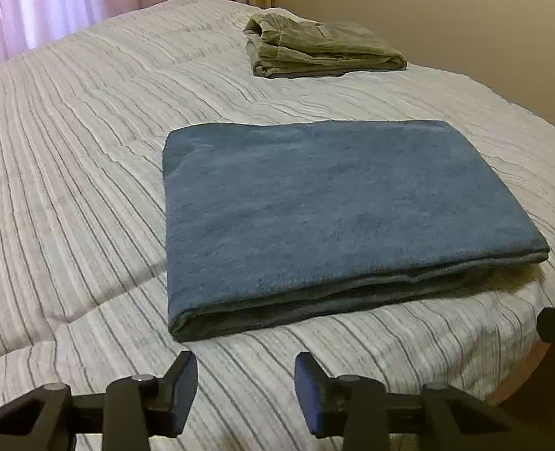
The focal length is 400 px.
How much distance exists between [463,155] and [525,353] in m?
0.20

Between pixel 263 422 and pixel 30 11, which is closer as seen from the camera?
pixel 263 422

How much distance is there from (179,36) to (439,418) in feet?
3.26

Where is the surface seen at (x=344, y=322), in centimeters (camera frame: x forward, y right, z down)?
(23.9, 4.1, 5.9)

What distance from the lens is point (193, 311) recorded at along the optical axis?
232mm

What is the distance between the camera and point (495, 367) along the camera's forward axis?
0.26m

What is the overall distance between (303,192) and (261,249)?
7.9 cm

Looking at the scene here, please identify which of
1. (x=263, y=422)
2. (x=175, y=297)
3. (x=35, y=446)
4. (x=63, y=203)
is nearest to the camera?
(x=35, y=446)

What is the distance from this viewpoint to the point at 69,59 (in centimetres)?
85.2

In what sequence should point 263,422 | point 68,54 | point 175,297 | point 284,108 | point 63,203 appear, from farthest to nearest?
point 68,54, point 284,108, point 63,203, point 175,297, point 263,422

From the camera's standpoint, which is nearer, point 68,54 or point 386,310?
point 386,310

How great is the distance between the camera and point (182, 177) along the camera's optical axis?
0.36 meters

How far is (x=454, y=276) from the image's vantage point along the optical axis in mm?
273

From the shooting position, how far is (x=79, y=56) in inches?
33.75

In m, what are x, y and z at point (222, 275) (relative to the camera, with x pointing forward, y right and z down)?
(0.252, -0.035, 0.032)

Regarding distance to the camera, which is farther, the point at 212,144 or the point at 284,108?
the point at 284,108

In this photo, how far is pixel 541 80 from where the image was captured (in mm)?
1236

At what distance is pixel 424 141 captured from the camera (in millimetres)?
396

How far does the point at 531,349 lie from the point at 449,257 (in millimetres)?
120

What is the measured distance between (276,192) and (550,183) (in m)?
0.32

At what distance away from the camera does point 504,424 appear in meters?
0.07

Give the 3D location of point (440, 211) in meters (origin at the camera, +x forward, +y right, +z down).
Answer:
(0.305, 0.131, -0.013)

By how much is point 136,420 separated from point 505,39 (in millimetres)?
1739
